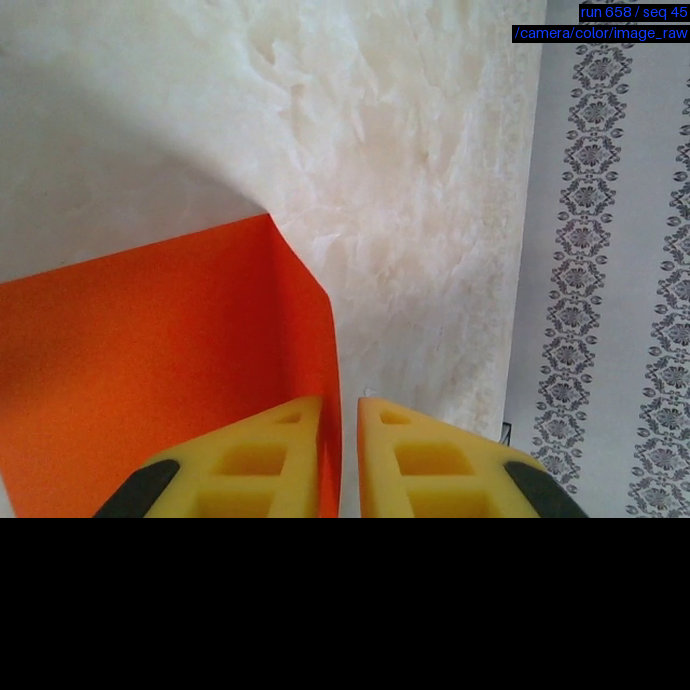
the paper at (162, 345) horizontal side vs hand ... Left.
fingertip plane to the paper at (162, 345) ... 3.2 cm.
